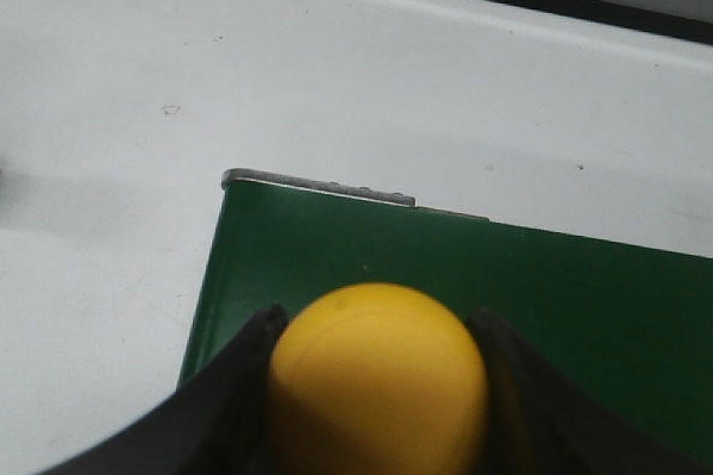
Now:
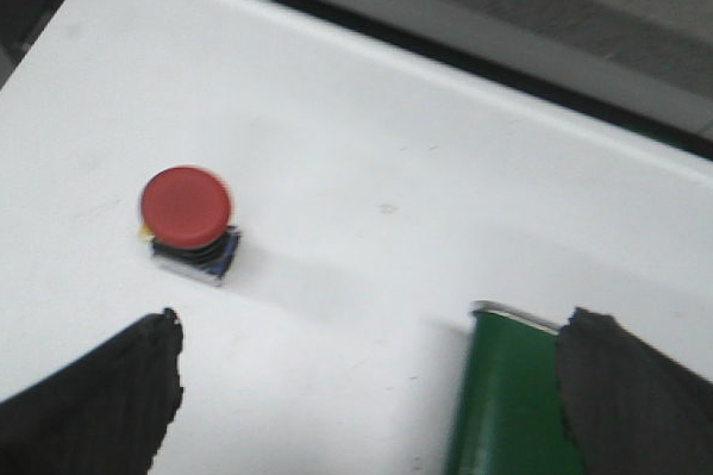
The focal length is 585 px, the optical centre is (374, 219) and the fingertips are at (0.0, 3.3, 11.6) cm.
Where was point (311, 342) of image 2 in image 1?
[88, 263]
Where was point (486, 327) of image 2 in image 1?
[233, 195]
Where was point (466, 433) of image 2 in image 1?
[210, 299]
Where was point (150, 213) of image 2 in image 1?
out of view
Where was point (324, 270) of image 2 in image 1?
[100, 186]
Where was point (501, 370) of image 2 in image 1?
[249, 234]
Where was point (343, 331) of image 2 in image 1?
[124, 246]
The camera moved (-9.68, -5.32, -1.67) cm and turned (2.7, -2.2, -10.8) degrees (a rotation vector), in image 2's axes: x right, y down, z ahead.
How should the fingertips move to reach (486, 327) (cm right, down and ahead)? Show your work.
In image 1: (233, 195)
Lens distortion: small
Without the rotation = (233, 195) rotated by (-2.7, 2.2, 10.8) degrees = (261, 199)
Disparity in x = 261 − 486 = -225 px
Pixels from centre = 261 − 374 = -113 px
Depth = (focal length × move right − pixels from centre × move ahead) / disparity = (585 × (-9.68) − (-113) × (-1.67)) / (-225) = (-5662.8 − 188.71) / (-225) = -5851.51 / (-225) = 26.0 cm
Right of the camera = (x − centre x) × depth / focal length = (486 − 374) × 26.0 / 585 = 5.0 cm
Down from the camera = (y − centre y) × depth / focal length = (327 − 219) × 26.0 / 585 = 4.8 cm
Offset = (right, down, depth) − fingertips = (5.0, 4.8, 26.0) − (0.0, 3.3, 11.6) = (5.0, 1.5, 14.4) cm
Between the fingers? no
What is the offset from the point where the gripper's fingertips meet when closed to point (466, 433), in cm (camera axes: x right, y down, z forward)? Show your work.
In image 1: (210, 299)
Lens distortion: small
Without the rotation = (210, 299) rotated by (-2.7, 2.2, 10.8) degrees = (218, 296)
Disparity in x = 218 − 466 = -248 px
Pixels from centre = 218 − 374 = -156 px
Depth = (focal length × move right − pixels from centre × move ahead) / disparity = (585 × (-9.68) − (-156) × (-1.67)) / (-248) = (-5662.8 − 260.52) / (-248) = -5923.32 / (-248) = 23.9 cm
Right of the camera = (x − centre x) × depth / focal length = (466 − 374) × 23.9 / 585 = 3.8 cm
Down from the camera = (y − centre y) × depth / focal length = (433 − 219) × 23.9 / 585 = 8.7 cm
Offset = (right, down, depth) − fingertips = (3.8, 8.7, 23.9) − (0.0, 3.3, 11.6) = (3.8, 5.4, 12.3) cm
Between the fingers? no
